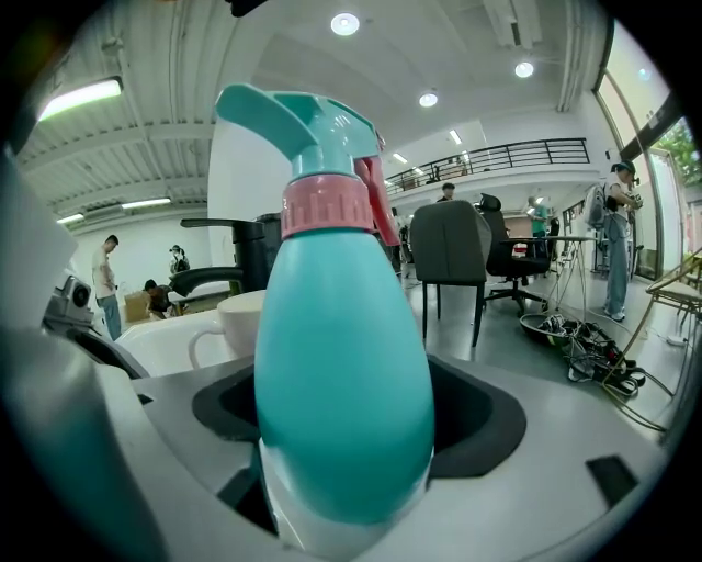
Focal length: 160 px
Operator: Can you tell how far the spot at 392,137 is from the camera (feet)?
Robot: 16.8
Operator: Which one is deeper in the image, the teal spray bottle at 341,330 or the spot at 273,215?
Robot: spot at 273,215
Operator: How far apart are the spot at 476,184 and the spot at 240,328 in real space, point to point (feet)?
Robot: 19.3
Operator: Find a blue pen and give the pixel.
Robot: blue pen not visible
